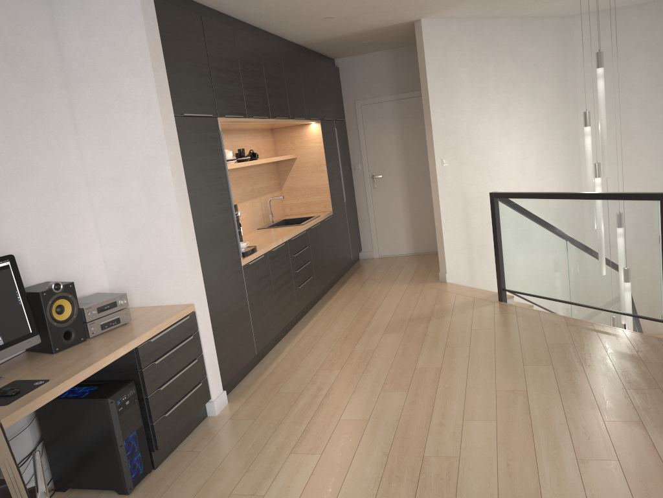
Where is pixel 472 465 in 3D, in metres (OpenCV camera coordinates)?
(0.68, 1.04, 2.76)

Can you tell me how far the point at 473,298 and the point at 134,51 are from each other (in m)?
3.65

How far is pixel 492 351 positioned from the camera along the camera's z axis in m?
4.11

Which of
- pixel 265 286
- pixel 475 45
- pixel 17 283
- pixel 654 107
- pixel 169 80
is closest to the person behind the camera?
pixel 17 283

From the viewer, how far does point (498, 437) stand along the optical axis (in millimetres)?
2983

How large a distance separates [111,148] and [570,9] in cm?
523

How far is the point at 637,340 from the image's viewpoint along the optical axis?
3.96 meters

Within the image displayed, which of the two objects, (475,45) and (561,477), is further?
(475,45)

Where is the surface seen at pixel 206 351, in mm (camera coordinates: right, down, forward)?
(-797, 653, 3654)

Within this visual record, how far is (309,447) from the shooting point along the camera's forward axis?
3144mm

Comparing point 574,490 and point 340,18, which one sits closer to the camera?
point 574,490

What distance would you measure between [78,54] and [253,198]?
2763 mm

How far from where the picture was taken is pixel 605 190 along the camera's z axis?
23.1ft

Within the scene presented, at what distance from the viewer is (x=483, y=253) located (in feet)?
20.9

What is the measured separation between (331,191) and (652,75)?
395cm

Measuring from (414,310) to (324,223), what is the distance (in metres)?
1.60

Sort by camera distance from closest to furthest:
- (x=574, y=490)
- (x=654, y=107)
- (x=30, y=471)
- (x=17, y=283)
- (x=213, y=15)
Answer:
1. (x=574, y=490)
2. (x=17, y=283)
3. (x=30, y=471)
4. (x=213, y=15)
5. (x=654, y=107)

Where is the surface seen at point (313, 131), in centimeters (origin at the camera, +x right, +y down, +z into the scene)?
(-20, -135, 658)

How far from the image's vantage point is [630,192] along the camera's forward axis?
3.96 m

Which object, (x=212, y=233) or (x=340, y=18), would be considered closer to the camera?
(x=212, y=233)

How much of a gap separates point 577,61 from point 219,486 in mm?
6279

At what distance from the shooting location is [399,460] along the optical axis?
9.50 feet

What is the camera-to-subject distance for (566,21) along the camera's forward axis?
670 cm
